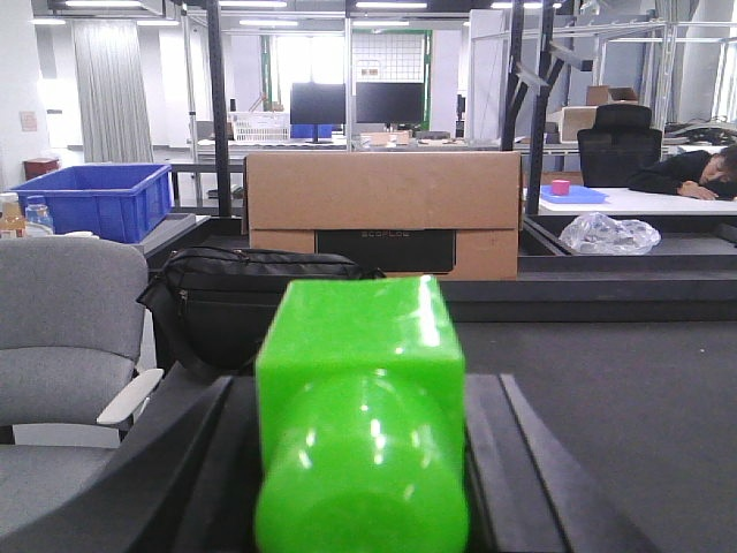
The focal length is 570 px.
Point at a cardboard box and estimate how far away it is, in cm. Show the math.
Position in the image: (395, 198)
Edges: (249, 216), (518, 216)
Span in the image = 518 - 249 = 269 px
True span ~ 44.8 cm
Distance from the camera = focal length * true span / span in the image = 570 * 44.8 / 269 = 94.9 cm
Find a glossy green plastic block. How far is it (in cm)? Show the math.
Position in the image: (362, 365)
Edges: (260, 414), (462, 414)
Span in the image = 462 - 260 = 202 px
True span ~ 2.9 cm
Distance from the camera = focal length * true span / span in the image = 570 * 2.9 / 202 = 8.2 cm
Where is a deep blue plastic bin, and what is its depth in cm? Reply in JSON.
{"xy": [113, 201], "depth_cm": 147.7}
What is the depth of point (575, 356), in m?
0.848
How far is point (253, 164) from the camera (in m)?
0.939
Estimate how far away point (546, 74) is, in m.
1.692
